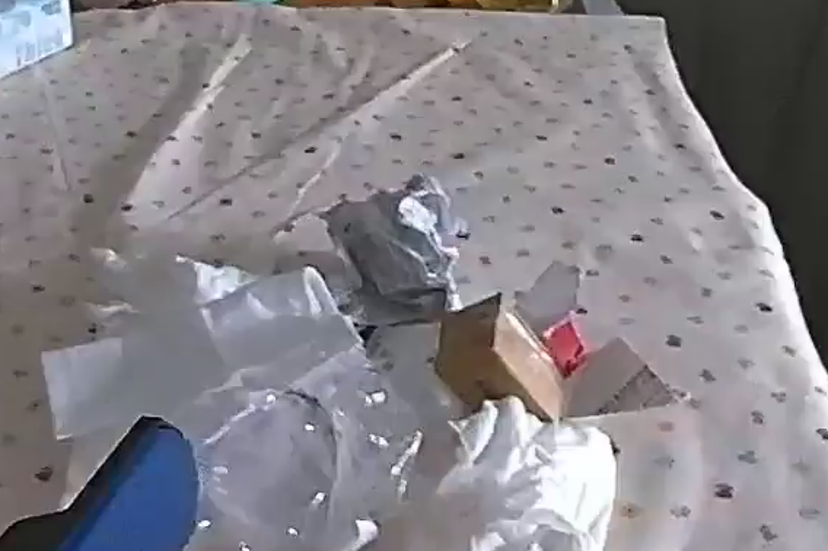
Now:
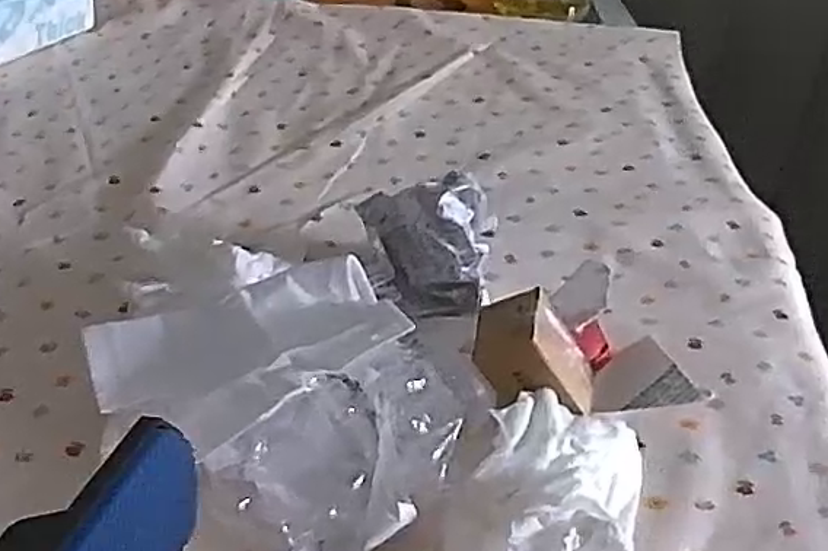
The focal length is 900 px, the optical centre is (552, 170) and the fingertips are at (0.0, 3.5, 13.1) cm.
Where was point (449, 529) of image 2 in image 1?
[411, 546]
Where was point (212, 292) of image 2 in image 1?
[172, 311]
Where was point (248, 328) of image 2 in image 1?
[205, 348]
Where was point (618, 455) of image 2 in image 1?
[589, 463]
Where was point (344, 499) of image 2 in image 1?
[303, 518]
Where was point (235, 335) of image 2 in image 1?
[191, 356]
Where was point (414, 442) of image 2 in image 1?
[374, 458]
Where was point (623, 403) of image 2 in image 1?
[594, 407]
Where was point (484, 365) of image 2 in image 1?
[448, 374]
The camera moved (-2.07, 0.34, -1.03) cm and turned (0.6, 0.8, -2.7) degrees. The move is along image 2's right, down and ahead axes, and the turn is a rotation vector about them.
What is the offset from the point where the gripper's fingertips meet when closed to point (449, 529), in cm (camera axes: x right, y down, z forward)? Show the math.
Match in image 1: (411, 546)
Lens distortion: too large to triangulate
Estimated depth ≈ 28.1 cm
Right of the camera ≈ -3.4 cm
Down from the camera ≈ 12.0 cm
Offset = (right, down, depth) - fingertips = (-3.4, 12.0, 28.1) - (0.0, 3.5, 13.1) = (-3.4, 8.5, 15.0) cm
Between the fingers? no
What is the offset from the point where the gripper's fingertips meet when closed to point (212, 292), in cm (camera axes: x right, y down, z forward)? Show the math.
Match in image 1: (172, 311)
Lens distortion: too large to triangulate
Estimated depth ≈ 32.9 cm
Right of the camera ≈ -13.2 cm
Down from the camera ≈ 4.7 cm
Offset = (right, down, depth) - fingertips = (-13.2, 4.7, 32.9) - (0.0, 3.5, 13.1) = (-13.2, 1.2, 19.8) cm
Between the fingers? no
